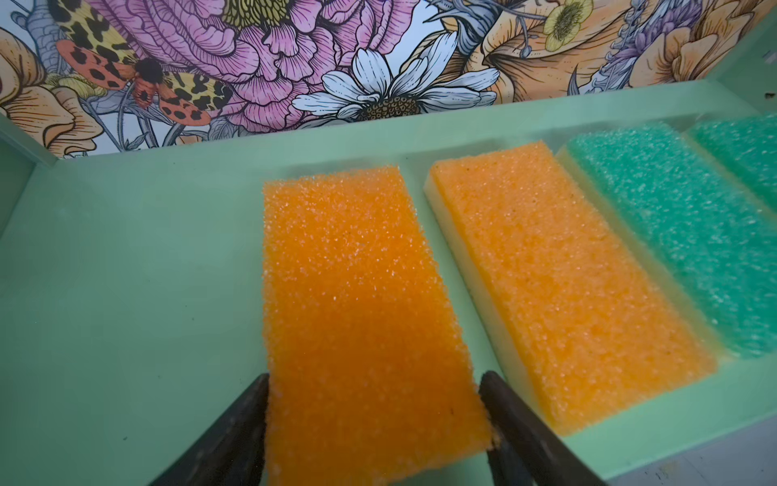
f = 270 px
How far does the hand need to go straight ahead to be even with the orange-topped sponge at pixel (595, 343) (centimetres)? Answer in a sentence.
The approach depth from the fingertips to the orange-topped sponge at pixel (595, 343) is about 1.3 cm.
How far does the hand need to go straight ahead to be even with the top-tier green sponge at pixel (662, 209) (centimetres)? Answer in a sentence.
The approach depth from the fingertips to the top-tier green sponge at pixel (662, 209) is about 6.2 cm.
The top-tier green sponge at pixel (662, 209) left of the gripper? True or false?
false
Should the arm shift up or down, in the image from its camera, to be aimed at the top-tier green sponge at pixel (662, 209)? Answer in a sentence.
In the camera picture, the vertical way to aim at the top-tier green sponge at pixel (662, 209) is up.
to point at the orange-topped sponge at pixel (595, 343) how must the gripper move in left right and up down
Give it in centimetres. Answer in a sentence.
Getting the TCP in line with the orange-topped sponge at pixel (595, 343) takes 8.3 cm right and 0.7 cm up.
